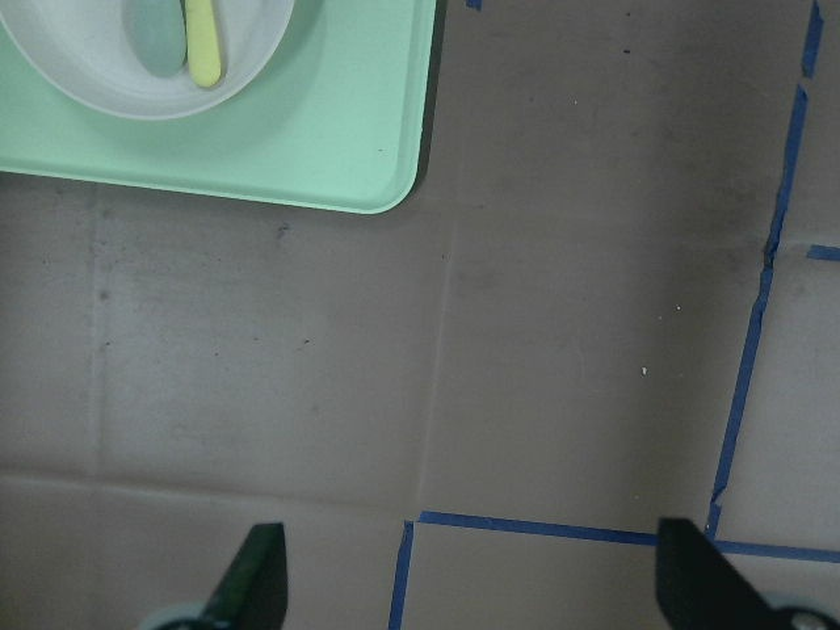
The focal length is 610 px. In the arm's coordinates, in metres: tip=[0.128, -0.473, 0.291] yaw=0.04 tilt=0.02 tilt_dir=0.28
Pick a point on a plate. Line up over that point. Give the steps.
Plate: at (74, 40)
Spot straight below the gripper: (433, 350)
Offset right in the image ≈ -0.241 m
Offset up in the image ≈ 0.222 m
Image right, in the arm's axes = (cos(yaw), sin(yaw)) = (cos(0.04), sin(0.04)) = (0.999, 0.040)
Image up, in the arm's axes = (-sin(yaw), cos(yaw)) = (-0.040, 0.999)
Move = offset right · image right + offset up · image up = -0.241 · (0.999, 0.040) + 0.222 · (-0.040, 0.999) = (-0.250, 0.212) m
Target = tip + move = (0.128, -0.473) + (-0.250, 0.212) = (-0.122, -0.261) m
Distance to move = √((-0.250)² + 0.212²) = 0.328 m
Lined up already (within 0.02 m)? 0.328 ≥ 0.02, so no
